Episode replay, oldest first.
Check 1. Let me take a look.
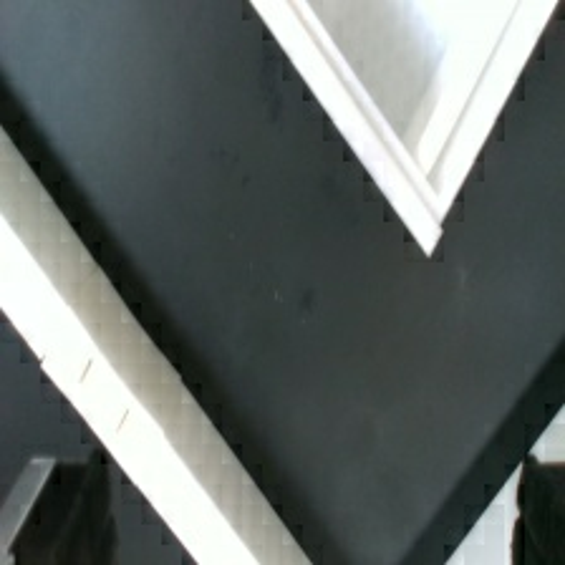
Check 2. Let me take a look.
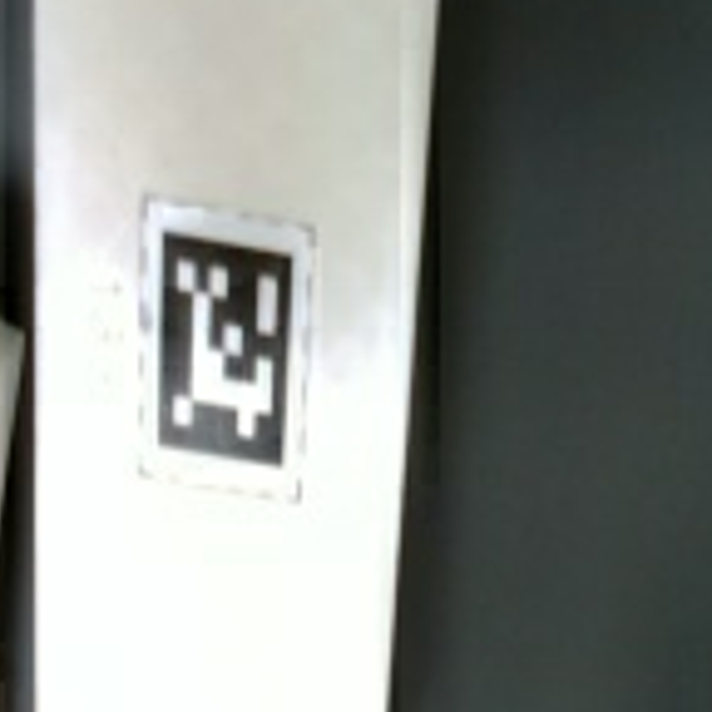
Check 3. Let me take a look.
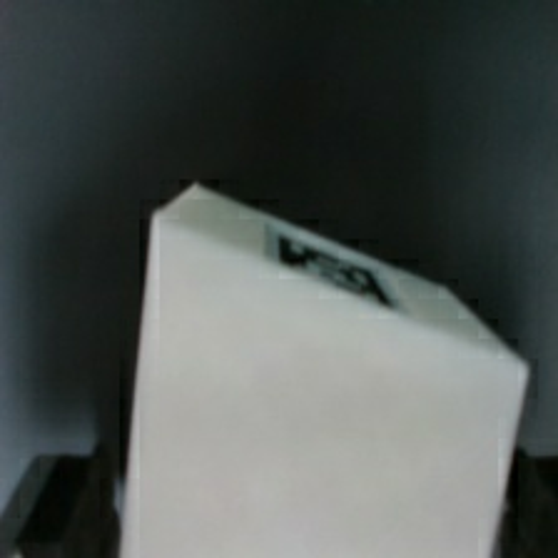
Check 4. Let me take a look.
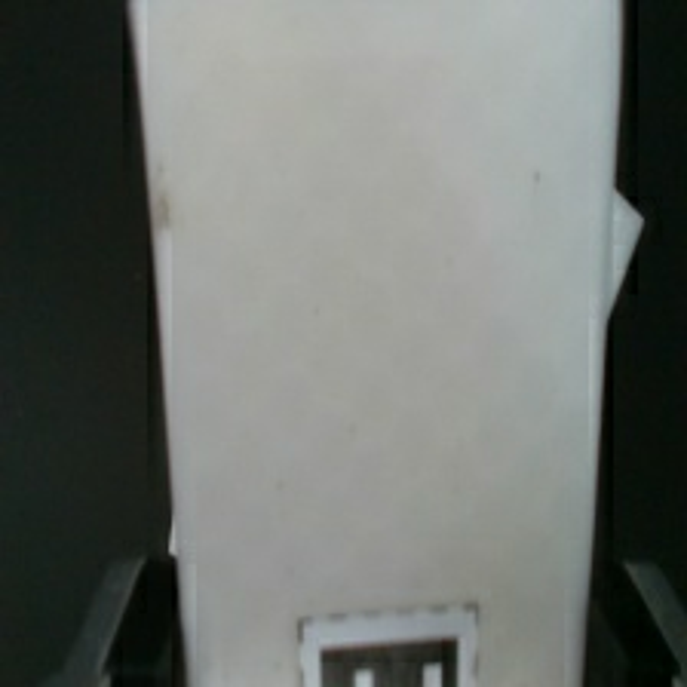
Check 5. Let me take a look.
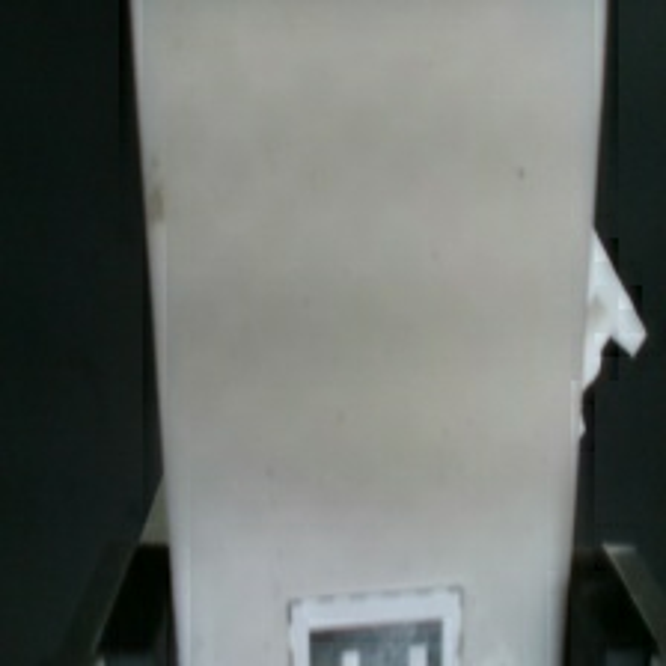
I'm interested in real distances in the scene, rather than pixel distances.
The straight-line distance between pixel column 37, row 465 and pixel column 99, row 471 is 0.031 m.
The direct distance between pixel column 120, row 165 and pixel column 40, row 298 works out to 0.056 m.
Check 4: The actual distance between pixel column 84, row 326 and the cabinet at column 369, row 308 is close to 0.209 m.
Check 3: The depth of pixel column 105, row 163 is 0.088 m.
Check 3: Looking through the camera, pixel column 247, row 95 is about 0.087 m away.
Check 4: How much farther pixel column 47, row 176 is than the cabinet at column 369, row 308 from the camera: 0.162 m.
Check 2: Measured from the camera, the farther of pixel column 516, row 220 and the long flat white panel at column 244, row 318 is pixel column 516, row 220.
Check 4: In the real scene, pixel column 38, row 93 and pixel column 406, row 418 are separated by 0.224 m, point to point.
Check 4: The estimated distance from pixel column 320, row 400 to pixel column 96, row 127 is 0.200 m.
